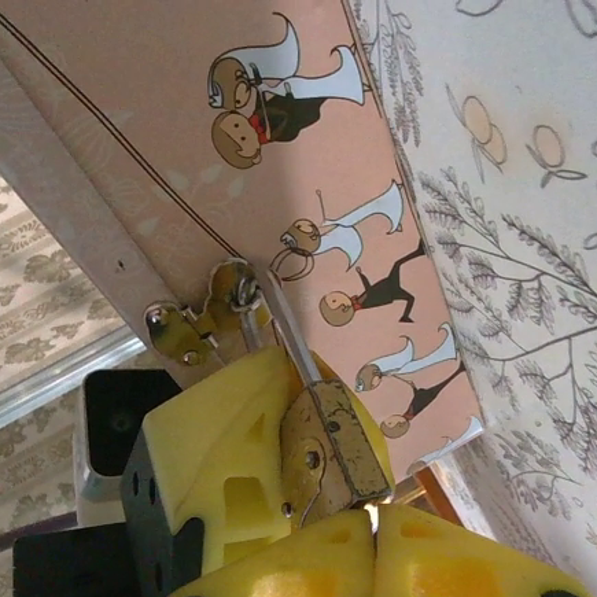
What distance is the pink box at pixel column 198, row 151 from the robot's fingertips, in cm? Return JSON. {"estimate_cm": 9.1}
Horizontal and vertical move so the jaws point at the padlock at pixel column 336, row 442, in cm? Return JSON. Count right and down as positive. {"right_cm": -0.7, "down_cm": -0.8}
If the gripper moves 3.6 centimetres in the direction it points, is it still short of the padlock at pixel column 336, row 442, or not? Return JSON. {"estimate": false}
